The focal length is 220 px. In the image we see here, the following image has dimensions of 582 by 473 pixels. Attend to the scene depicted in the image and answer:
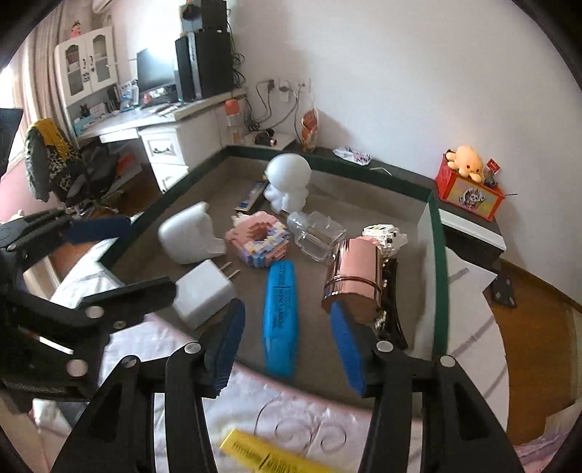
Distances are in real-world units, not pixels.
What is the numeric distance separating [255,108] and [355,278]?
125.4cm

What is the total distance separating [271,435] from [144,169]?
2528mm

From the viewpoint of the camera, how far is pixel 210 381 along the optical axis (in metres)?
0.063

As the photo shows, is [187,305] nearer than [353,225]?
Yes

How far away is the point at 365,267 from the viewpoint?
0.514 ft

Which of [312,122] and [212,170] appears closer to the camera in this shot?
[212,170]

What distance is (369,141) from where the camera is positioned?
38.98 inches

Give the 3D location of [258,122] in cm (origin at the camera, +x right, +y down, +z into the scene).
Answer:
(-16.3, -72.9, 113.8)

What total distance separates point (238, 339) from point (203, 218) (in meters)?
0.122

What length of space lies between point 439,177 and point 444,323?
3.619ft

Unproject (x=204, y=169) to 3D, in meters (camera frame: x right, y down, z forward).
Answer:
(-0.103, -0.101, 0.259)

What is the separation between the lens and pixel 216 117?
908 millimetres

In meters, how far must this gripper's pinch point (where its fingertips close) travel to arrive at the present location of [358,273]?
0.059

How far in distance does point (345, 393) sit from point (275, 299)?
9.2 cm

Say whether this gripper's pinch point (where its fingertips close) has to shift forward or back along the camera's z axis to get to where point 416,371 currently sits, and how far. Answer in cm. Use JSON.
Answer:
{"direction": "back", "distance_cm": 6.5}

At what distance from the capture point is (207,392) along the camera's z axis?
0.063m

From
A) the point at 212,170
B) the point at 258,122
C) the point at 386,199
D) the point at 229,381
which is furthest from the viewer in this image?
the point at 258,122

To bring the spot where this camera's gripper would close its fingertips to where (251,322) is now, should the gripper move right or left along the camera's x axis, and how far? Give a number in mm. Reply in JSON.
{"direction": "left", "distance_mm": 30}

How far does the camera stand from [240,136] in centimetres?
98.6

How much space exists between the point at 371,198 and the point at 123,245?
279 millimetres

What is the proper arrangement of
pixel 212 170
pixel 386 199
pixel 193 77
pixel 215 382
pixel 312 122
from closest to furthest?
pixel 215 382 < pixel 386 199 < pixel 212 170 < pixel 193 77 < pixel 312 122

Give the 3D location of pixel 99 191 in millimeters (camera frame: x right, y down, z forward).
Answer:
(-1390, -432, 1196)

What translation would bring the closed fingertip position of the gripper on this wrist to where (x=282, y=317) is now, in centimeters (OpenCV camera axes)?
(-0.4, 1.4, 3.3)

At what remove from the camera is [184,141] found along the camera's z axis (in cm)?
80.9

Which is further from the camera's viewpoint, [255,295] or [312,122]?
[312,122]

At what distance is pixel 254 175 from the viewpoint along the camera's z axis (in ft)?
0.970

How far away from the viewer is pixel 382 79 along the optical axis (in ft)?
2.409
